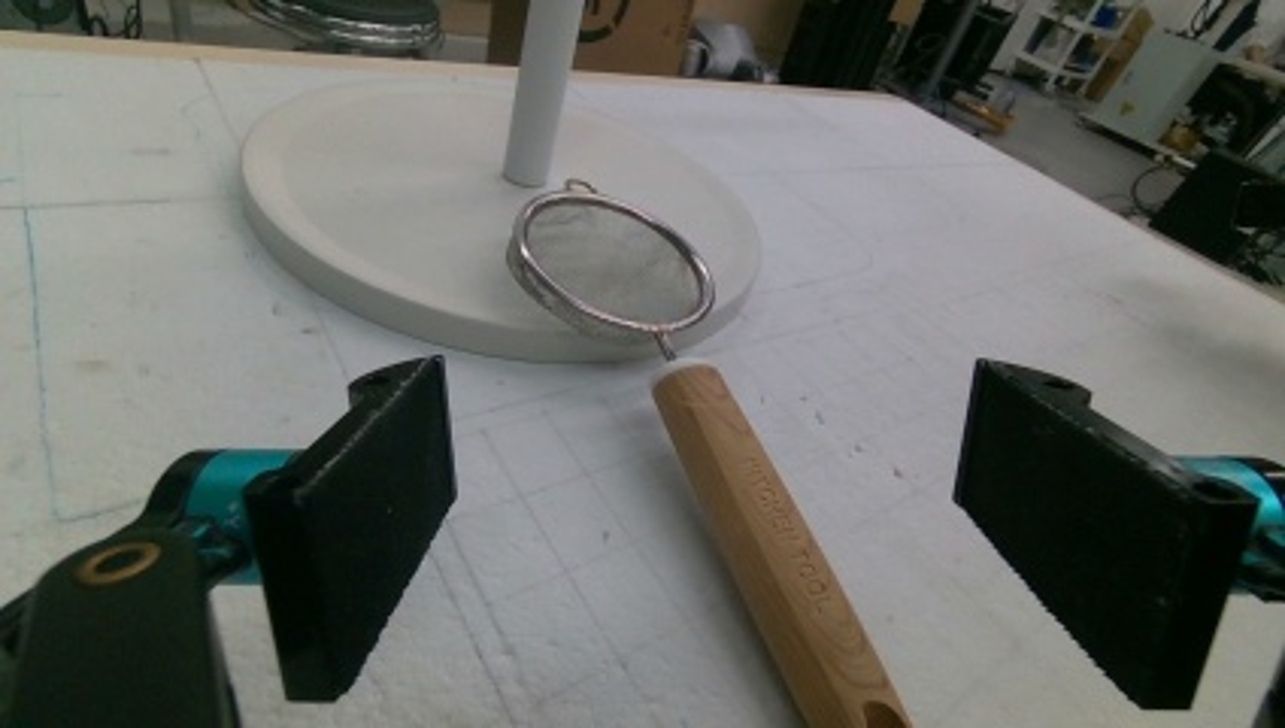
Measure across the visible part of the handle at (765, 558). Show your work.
True span ≈ 2.1 cm
Edge pixels: (735, 574), (811, 536)
Span in pixels = √((811 - 735)² + (574 - 536)²) = 85 px
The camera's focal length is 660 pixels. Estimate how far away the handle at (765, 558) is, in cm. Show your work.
Depth = focal length · true span / span in pixels = 660 · 2.1 / 85 = 16.3 cm
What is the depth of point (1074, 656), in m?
0.178
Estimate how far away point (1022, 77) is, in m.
4.002
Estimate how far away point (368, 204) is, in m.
0.234
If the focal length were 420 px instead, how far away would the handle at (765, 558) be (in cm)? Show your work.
Depth = focal length · true span / span in pixels = 420 · 2.1 / 85 = 10.4 cm
